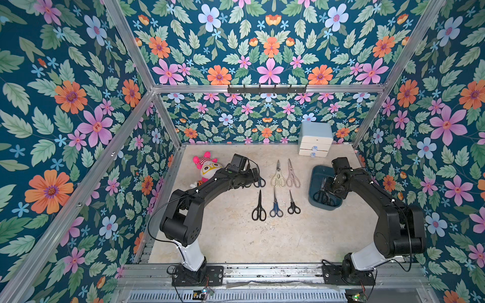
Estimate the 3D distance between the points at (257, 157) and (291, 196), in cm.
33.3
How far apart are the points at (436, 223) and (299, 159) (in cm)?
66.5
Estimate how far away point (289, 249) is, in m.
0.823
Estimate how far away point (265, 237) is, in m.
0.857
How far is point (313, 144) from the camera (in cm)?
110.1
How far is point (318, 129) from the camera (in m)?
1.095
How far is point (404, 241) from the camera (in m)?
0.458
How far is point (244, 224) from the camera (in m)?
0.893
